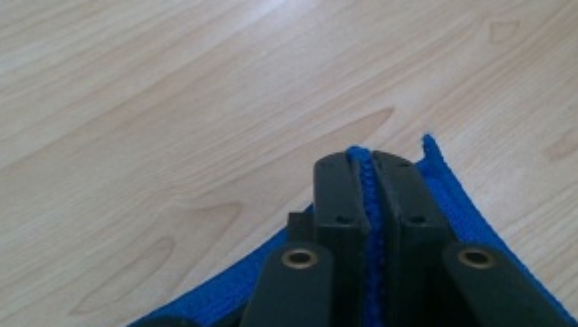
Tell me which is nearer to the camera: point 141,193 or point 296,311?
point 296,311

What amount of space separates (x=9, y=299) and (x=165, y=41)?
4.58 inches

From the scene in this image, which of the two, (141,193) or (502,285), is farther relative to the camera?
(141,193)

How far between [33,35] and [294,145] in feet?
0.424

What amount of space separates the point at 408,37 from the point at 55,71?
0.154 metres

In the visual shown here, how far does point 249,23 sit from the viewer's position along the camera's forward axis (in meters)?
0.201

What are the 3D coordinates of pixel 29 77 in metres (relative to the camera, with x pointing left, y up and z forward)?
(0.107, 0.036, 0.186)

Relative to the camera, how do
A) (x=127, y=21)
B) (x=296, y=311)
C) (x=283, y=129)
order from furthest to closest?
(x=127, y=21) → (x=283, y=129) → (x=296, y=311)

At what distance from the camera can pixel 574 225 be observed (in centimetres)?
14.8

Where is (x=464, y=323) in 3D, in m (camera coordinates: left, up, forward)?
(-0.025, -0.023, 0.061)

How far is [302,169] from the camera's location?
16.2cm

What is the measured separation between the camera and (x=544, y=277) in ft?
0.458

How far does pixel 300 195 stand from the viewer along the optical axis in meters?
0.157

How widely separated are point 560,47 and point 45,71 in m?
0.227

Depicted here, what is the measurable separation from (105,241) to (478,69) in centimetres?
16.3

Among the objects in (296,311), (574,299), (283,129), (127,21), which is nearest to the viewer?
(296,311)

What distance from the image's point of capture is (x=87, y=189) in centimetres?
15.9

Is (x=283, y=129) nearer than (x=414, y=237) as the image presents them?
No

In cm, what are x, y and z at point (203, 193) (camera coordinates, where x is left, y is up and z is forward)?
(3.0, -1.1, 15.8)

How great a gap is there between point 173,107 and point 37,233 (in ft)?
0.215

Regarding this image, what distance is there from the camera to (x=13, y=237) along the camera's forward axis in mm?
151

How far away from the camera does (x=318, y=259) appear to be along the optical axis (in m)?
0.072

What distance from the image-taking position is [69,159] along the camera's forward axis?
0.166 meters
